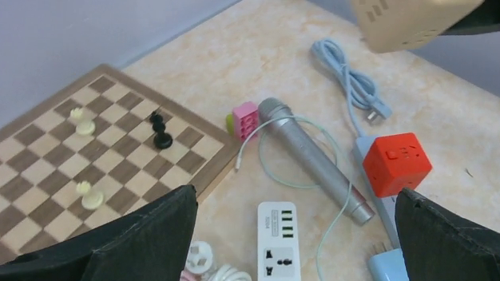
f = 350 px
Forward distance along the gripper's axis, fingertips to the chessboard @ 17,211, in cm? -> 12.5 cm more.
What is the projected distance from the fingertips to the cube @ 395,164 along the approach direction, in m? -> Approximately 0.181 m.
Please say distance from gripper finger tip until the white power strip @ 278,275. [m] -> I estimate 0.267 m.
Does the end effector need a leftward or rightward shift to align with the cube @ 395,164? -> I'd say right.
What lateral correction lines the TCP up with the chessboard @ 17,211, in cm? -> It comes to 32.7 cm to the left.
